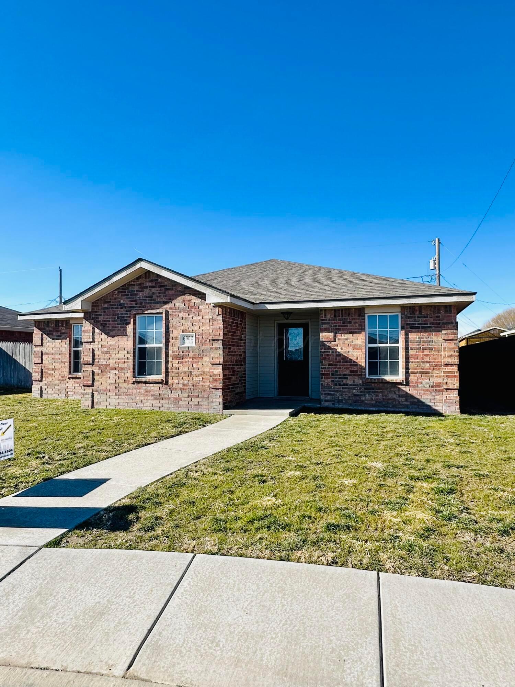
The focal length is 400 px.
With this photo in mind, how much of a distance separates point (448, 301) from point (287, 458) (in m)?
6.64

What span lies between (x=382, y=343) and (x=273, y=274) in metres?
5.60

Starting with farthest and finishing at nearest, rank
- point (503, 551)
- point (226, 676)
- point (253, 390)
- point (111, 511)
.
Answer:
1. point (253, 390)
2. point (111, 511)
3. point (503, 551)
4. point (226, 676)

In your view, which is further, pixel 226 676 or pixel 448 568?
pixel 448 568

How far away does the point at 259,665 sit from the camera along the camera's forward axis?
2033mm

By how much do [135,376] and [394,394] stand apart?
24.2 feet

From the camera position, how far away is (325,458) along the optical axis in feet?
20.0

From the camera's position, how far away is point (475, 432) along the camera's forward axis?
812cm

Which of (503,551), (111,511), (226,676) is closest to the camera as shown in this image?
(226,676)

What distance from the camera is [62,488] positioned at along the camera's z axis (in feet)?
15.8

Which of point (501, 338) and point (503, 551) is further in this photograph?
point (501, 338)

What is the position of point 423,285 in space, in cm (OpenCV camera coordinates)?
(478, -168, 1143)

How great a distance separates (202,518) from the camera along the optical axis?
12.6ft

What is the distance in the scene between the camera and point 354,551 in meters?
3.17

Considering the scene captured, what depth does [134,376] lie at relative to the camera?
1159cm

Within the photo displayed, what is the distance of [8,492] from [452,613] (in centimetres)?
472

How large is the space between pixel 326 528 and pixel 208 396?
746 centimetres

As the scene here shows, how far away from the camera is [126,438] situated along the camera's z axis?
7723 mm

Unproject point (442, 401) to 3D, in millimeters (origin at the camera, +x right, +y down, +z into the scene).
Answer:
(4893, 1522, 10508)

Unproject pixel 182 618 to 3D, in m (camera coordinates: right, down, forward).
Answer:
(-0.46, 1.67, 2.41)

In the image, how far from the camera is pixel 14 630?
2324mm

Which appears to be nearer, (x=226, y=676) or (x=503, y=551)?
(x=226, y=676)

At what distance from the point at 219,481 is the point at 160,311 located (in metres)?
7.23
